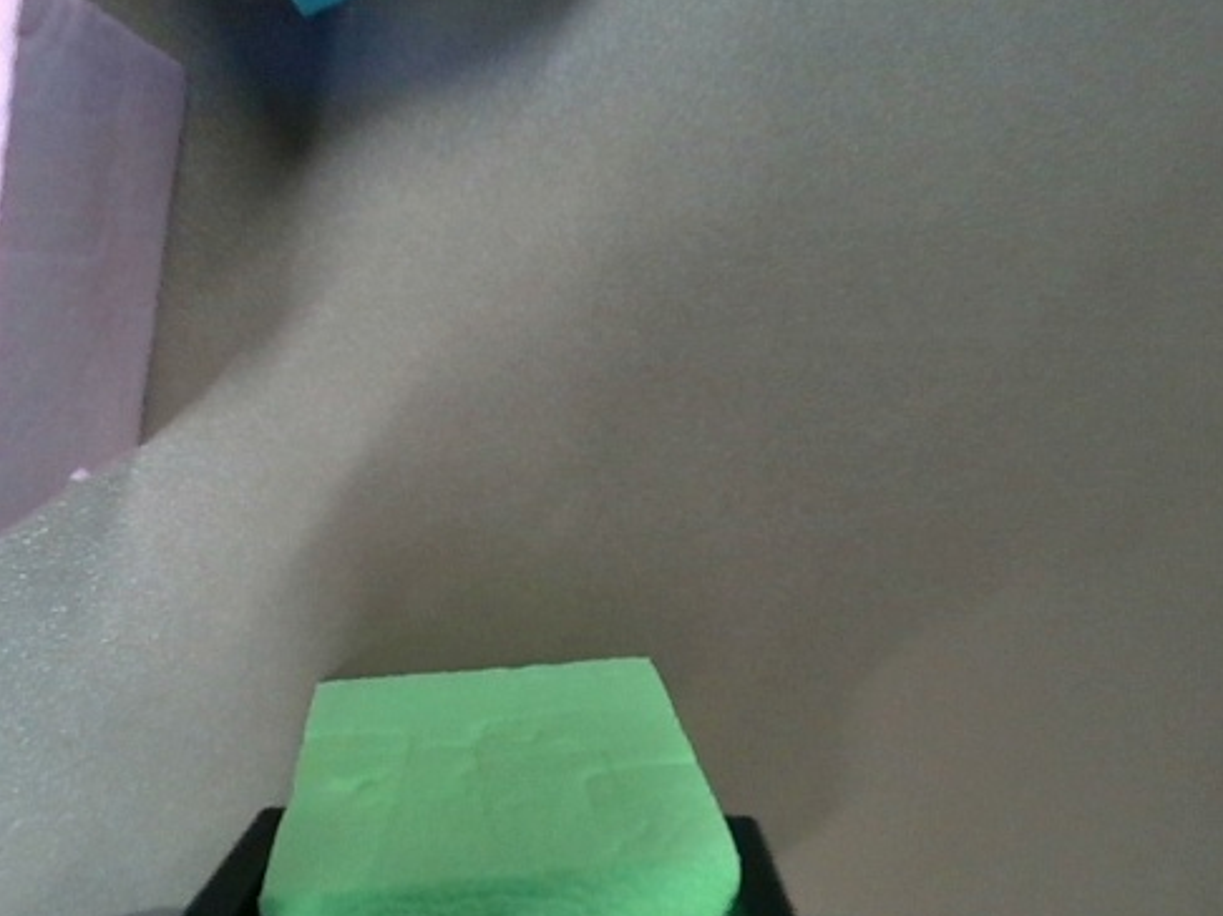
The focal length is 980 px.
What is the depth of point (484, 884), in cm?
11.5
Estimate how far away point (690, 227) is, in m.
0.16
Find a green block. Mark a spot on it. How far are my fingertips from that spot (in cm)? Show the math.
Where the fingertips would meet: at (507, 888), depth ≈ 16.4 cm
Green block: at (502, 884), depth ≈ 11.5 cm
Forward = object depth - fingertip depth = 11.5 - 16.4 = -4.9 cm
Right of the fingertips ≈ 0.2 cm
Down from the fingertips ≈ -1.9 cm
Distance = sqrt(forward^2 + right^2 + down^2) = sqrt((-4.9)^2 + 0.2^2 + (-1.9)^2) = 5.3 cm
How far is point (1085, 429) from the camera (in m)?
0.18
